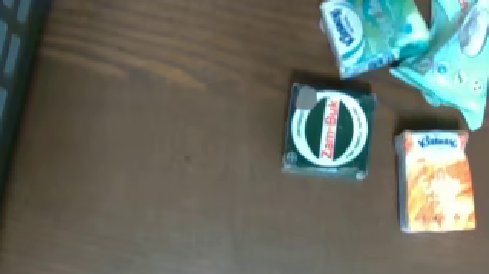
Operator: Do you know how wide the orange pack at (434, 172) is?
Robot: About 51 millimetres.
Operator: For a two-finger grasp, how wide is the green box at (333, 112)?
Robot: About 61 millimetres.
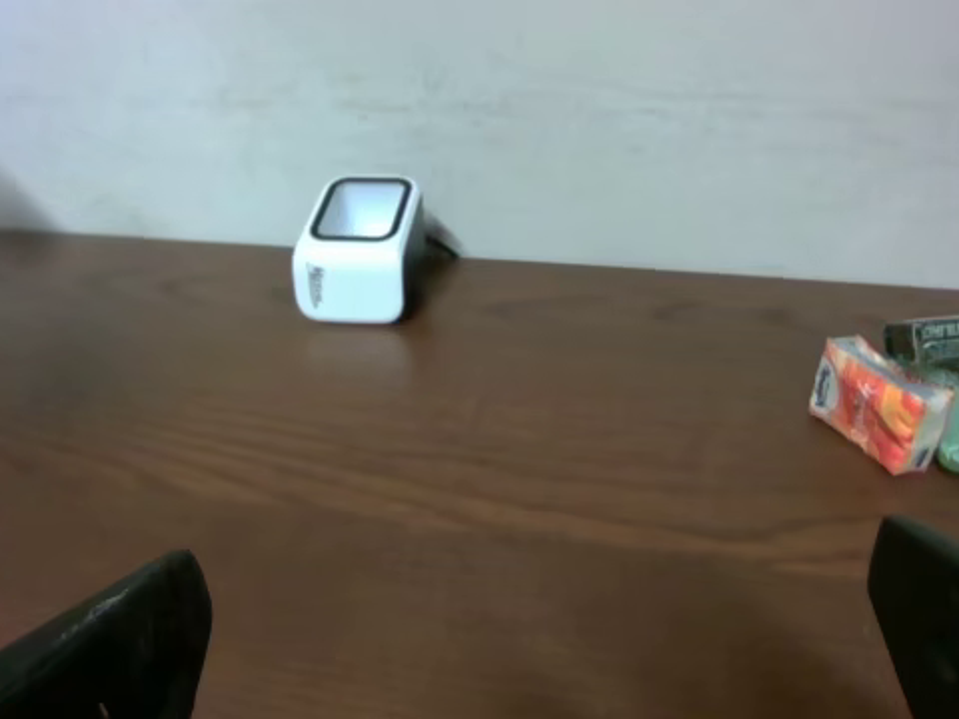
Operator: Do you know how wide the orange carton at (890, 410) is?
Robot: About 49 millimetres.
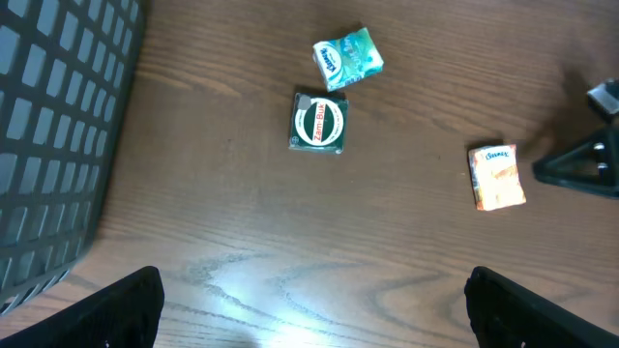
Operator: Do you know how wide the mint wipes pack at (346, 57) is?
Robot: About 69 millimetres.
